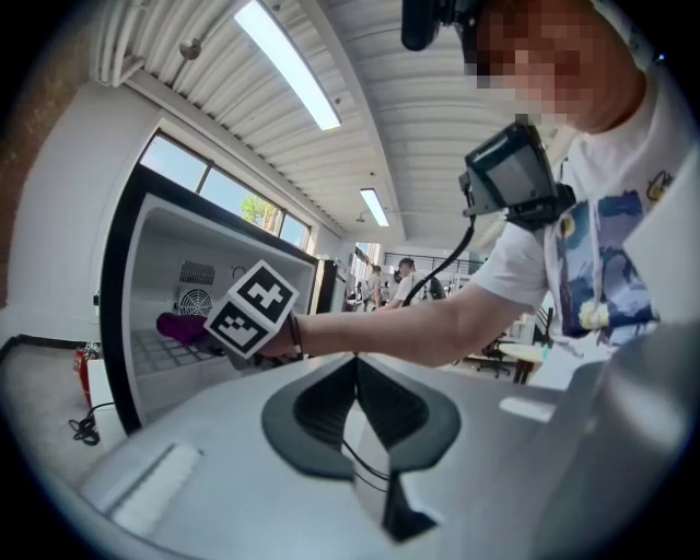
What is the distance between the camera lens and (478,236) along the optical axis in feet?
9.918

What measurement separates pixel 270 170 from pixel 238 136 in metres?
0.687

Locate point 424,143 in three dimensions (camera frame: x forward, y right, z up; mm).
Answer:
(1339, 772, 1321)

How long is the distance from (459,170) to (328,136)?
1.545 metres

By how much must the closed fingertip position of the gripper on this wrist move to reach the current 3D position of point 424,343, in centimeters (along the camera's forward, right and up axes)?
(8.0, 8.9, -3.6)

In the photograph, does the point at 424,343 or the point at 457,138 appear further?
the point at 457,138

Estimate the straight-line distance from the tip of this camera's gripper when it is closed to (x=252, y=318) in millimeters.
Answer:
105

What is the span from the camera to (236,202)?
7.072ft

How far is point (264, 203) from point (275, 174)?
0.618 m

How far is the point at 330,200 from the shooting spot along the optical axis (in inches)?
115.78

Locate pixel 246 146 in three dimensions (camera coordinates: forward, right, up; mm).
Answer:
(1648, -1343, 1682)

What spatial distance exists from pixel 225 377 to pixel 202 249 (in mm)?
359

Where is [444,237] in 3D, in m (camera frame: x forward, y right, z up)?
(3.451, 2.196, 0.824)

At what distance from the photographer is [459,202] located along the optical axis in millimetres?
2165

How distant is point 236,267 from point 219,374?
30.3 cm

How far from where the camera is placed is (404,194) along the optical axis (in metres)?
2.321

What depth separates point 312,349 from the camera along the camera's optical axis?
19.5cm

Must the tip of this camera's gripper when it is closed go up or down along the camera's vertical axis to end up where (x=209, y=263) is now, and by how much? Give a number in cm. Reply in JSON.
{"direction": "up", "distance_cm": 7.7}

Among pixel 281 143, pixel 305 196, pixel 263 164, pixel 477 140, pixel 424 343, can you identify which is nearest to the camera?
pixel 424 343

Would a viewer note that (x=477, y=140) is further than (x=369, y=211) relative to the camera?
No

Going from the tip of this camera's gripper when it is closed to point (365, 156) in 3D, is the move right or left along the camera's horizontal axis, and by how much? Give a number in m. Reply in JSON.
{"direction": "right", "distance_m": 0.194}

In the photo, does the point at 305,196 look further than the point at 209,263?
Yes

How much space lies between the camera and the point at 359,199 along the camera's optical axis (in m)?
2.763

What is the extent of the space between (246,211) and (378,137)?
7.357 ft

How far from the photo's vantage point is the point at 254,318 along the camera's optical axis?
0.142m

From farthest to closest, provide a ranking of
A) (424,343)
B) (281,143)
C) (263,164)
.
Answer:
(263,164), (281,143), (424,343)

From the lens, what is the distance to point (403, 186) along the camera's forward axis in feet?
7.043
